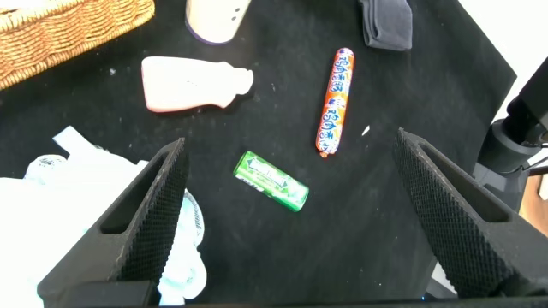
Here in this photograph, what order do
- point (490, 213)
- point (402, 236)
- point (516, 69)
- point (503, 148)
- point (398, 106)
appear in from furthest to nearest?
point (516, 69) > point (503, 148) > point (398, 106) > point (402, 236) > point (490, 213)

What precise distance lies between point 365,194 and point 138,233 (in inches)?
12.75

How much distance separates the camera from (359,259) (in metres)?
0.320

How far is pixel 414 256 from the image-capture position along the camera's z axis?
0.356 meters

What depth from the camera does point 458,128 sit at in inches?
19.04

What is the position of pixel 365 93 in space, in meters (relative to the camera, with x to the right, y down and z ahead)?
(0.144, -0.088, 0.411)

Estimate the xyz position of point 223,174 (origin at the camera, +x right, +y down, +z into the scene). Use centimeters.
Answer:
(-4.6, 2.2, 28.6)

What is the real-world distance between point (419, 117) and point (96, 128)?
1.477ft

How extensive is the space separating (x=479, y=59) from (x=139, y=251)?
74.2 cm

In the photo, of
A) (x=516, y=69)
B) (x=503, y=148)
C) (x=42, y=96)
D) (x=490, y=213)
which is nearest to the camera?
(x=490, y=213)

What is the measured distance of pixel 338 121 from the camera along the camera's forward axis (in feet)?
1.116

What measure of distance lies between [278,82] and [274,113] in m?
0.045

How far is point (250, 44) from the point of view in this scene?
1.148 feet

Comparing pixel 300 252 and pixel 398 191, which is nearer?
pixel 300 252

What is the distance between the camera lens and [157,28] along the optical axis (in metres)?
0.305

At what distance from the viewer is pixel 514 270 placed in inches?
2.49

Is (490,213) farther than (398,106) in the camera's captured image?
No

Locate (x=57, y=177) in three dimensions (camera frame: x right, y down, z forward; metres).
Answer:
(-0.129, 0.015, 0.167)

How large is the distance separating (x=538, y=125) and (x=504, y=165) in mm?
92

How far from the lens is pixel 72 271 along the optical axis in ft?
0.205

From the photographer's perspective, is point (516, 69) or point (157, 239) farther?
point (516, 69)

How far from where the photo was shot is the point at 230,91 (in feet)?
0.977

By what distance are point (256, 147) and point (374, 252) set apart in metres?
0.191
